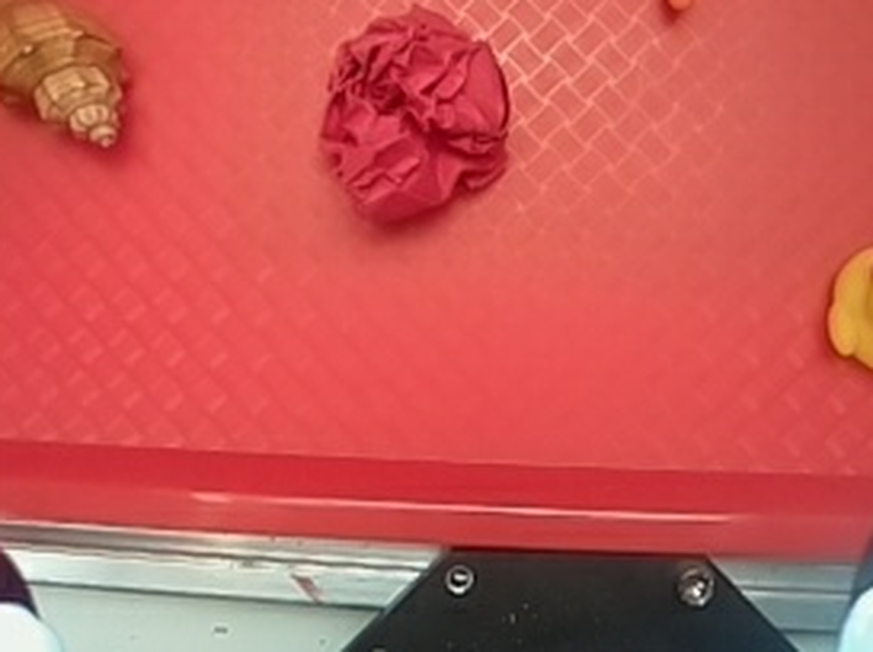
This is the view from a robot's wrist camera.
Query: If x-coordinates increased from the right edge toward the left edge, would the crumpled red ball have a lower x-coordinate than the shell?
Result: yes
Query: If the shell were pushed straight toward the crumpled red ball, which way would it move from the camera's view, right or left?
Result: right
